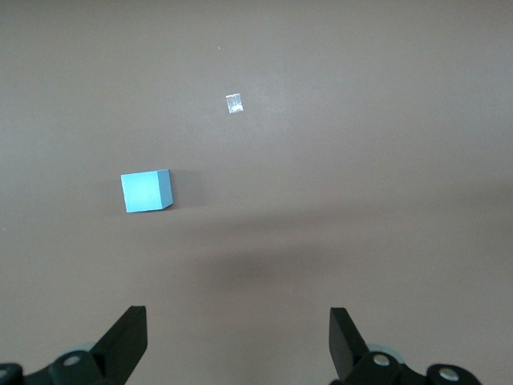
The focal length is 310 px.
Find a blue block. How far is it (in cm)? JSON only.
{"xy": [147, 190], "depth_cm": 48.3}
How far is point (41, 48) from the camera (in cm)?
50.8
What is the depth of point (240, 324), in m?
0.580
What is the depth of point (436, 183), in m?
0.537
